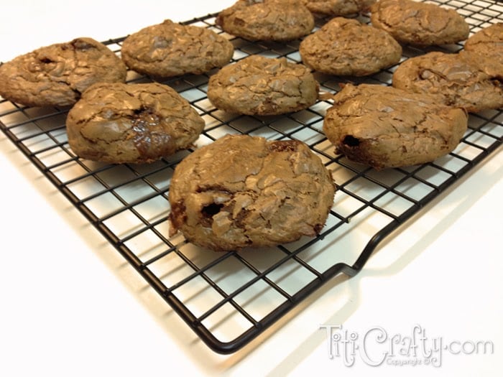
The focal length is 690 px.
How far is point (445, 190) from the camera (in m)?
0.347
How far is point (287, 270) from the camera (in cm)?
30.2
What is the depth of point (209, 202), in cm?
29.4
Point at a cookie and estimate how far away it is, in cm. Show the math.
Position in the image: (249, 194)
Opposite edges: (169, 199), (334, 187)
Span in pixels = √((334 − 169)² + (199 − 187)²) = 165 px
True span ≈ 7.2 cm
Depth = focal length × true span ÷ span in pixels = 690 × 7.2 ÷ 165 = 30.1 cm
